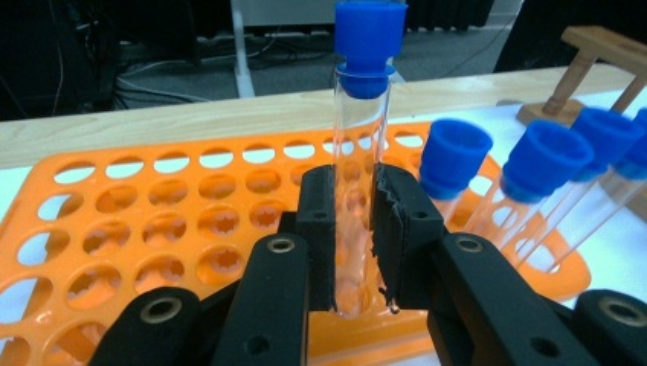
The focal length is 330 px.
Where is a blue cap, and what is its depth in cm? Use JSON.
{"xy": [460, 142], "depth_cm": 8.7}
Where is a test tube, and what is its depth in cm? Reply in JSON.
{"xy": [551, 153], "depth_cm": 8.0}
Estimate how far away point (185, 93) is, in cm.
148.7
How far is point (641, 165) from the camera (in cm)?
10.2
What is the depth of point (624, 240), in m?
0.22
